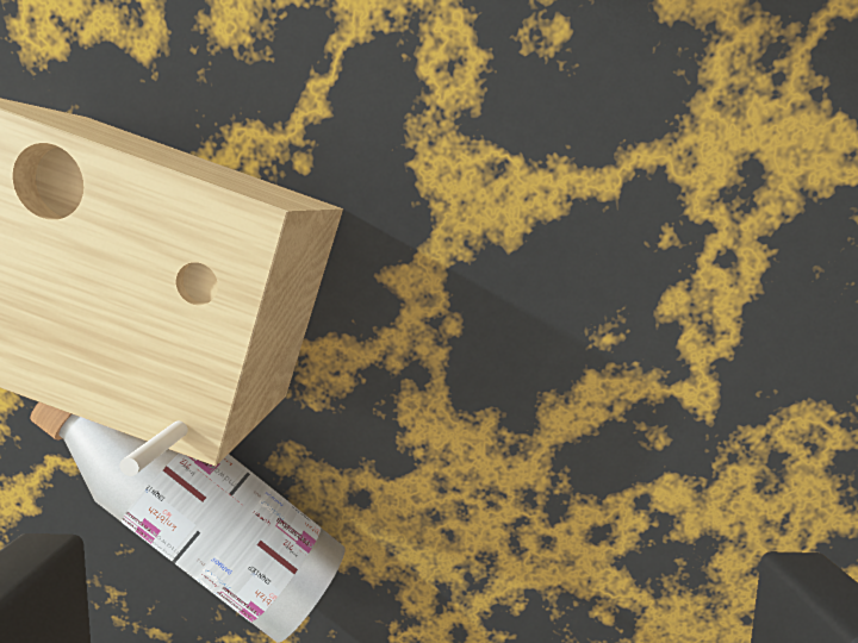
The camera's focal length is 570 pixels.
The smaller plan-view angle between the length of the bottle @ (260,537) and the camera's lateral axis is 40°.
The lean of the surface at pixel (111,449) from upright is 56°.
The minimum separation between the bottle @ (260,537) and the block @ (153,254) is 1 centimetre.
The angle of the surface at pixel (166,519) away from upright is 82°.
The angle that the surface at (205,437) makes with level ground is 0°.
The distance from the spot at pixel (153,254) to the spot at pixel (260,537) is 13 centimetres.
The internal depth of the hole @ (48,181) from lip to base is 1 centimetre.
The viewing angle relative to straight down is 13°.
